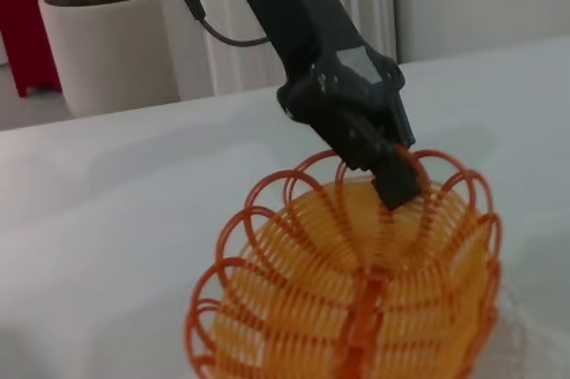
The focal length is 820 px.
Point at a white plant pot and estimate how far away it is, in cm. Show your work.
Pixel: (112, 53)
Edge pixels: (55, 58), (164, 36)
Span in pixels = sqrt((164 - 55)^2 + (58 - 36)^2) = 111 px
True span: about 26.4 cm
Distance = focal length * true span / span in pixels = 820 * 26.4 / 111 = 195.0 cm
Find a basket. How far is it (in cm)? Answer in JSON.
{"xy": [349, 323], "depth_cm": 37.6}
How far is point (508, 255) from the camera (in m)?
0.458
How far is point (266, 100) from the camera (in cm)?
71.9
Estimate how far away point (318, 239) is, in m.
0.401
